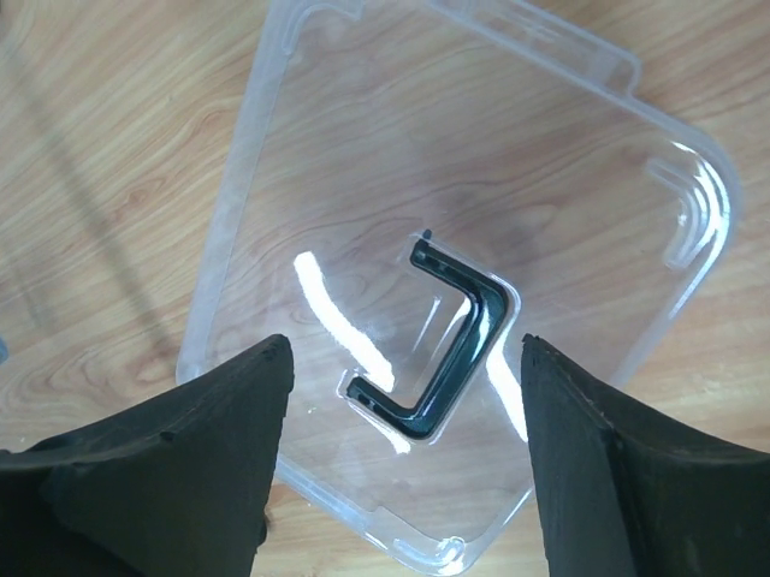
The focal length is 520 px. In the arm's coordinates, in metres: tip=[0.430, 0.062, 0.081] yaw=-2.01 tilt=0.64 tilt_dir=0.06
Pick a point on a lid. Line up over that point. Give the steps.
Lid: at (469, 203)
Going straight down, the gripper lands at: (455, 287)
Gap right in the image ≈ 0.003 m
Gap up in the image ≈ 0.032 m
Image right, in the arm's axes = (cos(yaw), sin(yaw)) = (cos(-2.01), sin(-2.01)) = (-0.425, -0.905)
Image up, in the arm's axes = (-sin(yaw), cos(yaw)) = (0.905, -0.425)
Move = gap right · image right + gap up · image up = 0.003 · (-0.425, -0.905) + 0.032 · (0.905, -0.425) = (0.028, -0.016) m
Target = tip + move = (0.430, 0.062) + (0.028, -0.016) = (0.458, 0.046) m
Distance to move = √(0.028² + (-0.016)²) = 0.032 m
Lined up to begin with (within 0.02 m)? 0.032 ≥ 0.02, so no
